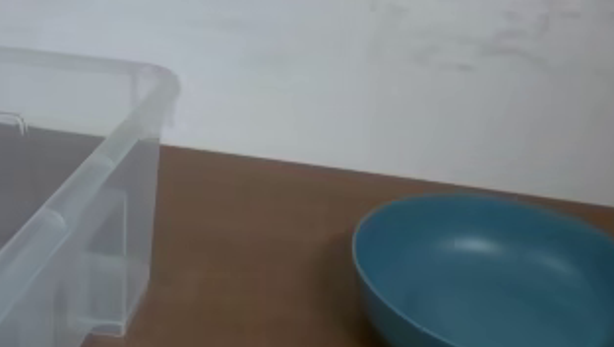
The distance from the camera to point x=439, y=288 is 424 mm.
The camera sees point x=611, y=85 at a depth of 571 mm.
The camera is separated from point x=583, y=166 by 599 mm.
